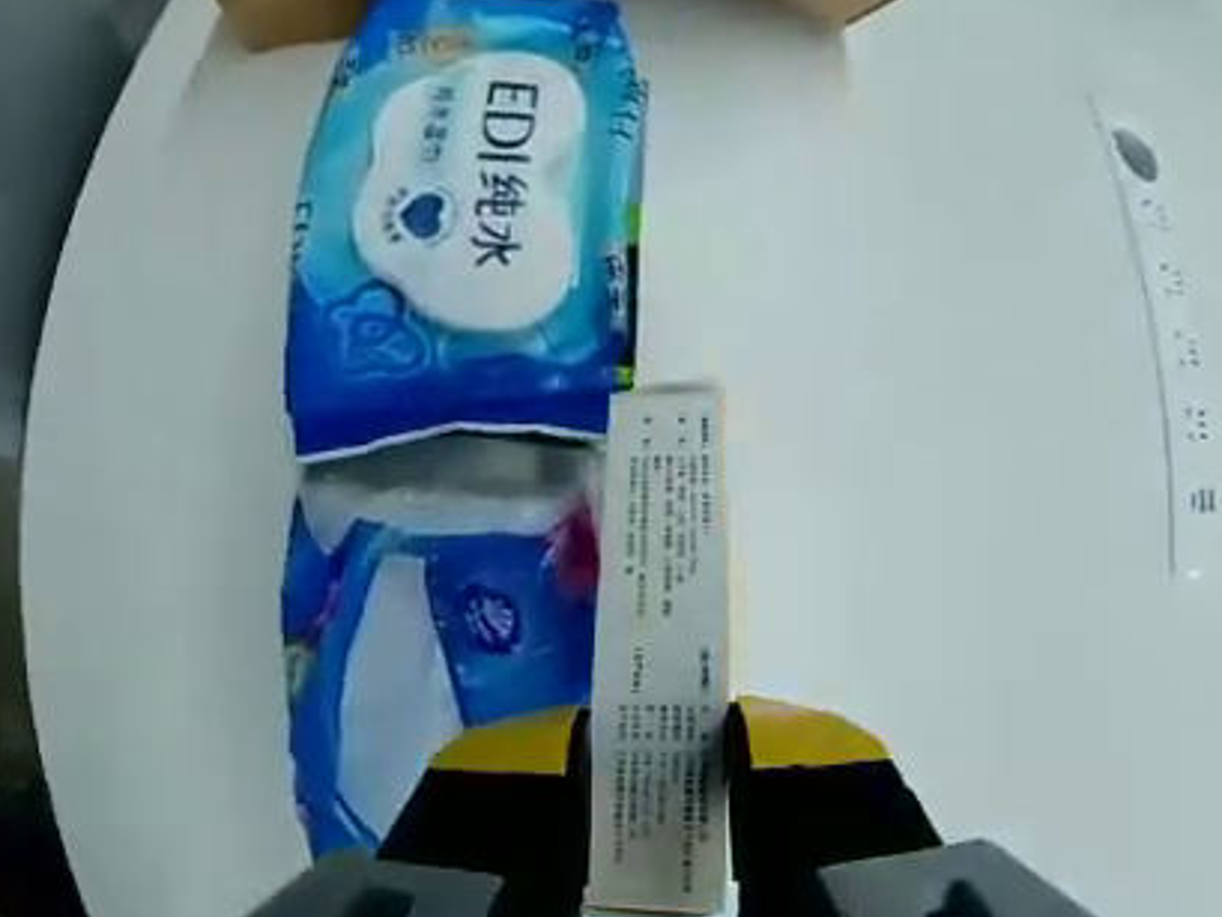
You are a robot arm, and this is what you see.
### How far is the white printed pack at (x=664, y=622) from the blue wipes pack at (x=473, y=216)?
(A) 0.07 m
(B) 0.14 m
(B) 0.14 m

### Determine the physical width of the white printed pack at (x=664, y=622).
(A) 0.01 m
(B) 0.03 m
(B) 0.03 m

